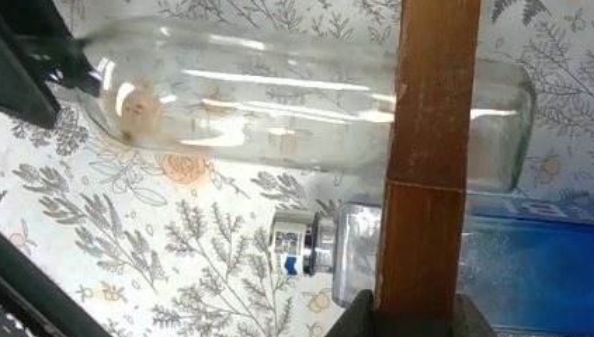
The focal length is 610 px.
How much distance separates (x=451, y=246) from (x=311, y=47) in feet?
0.816

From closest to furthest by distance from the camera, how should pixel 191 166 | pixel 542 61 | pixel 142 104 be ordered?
1. pixel 142 104
2. pixel 542 61
3. pixel 191 166

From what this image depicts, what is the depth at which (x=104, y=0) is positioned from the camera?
0.386 metres

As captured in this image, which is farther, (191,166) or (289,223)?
(191,166)

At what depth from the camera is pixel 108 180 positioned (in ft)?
1.301

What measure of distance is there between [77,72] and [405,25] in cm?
22.0

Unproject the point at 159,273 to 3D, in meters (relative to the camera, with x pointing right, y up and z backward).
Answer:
(-0.083, -0.066, -0.398)

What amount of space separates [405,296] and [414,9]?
0.196 feet

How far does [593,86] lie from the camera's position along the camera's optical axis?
1.137 feet

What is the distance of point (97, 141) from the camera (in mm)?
395

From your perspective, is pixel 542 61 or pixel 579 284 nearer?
pixel 579 284

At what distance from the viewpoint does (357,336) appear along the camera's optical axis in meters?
0.107

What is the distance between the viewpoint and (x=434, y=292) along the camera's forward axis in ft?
0.405

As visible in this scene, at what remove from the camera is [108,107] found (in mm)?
311

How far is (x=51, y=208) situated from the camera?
0.404 m

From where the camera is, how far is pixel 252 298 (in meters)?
0.390

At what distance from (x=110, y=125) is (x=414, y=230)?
0.228m

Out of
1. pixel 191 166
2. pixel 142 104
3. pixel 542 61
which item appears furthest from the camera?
pixel 191 166

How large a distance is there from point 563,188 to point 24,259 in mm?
341

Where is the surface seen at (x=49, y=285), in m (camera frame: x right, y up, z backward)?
(-0.153, -0.076, -0.414)

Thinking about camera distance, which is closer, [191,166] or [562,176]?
[562,176]

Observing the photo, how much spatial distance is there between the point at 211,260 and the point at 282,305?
0.052 meters

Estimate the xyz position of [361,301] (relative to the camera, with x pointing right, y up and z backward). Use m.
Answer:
(0.014, -0.028, -0.128)
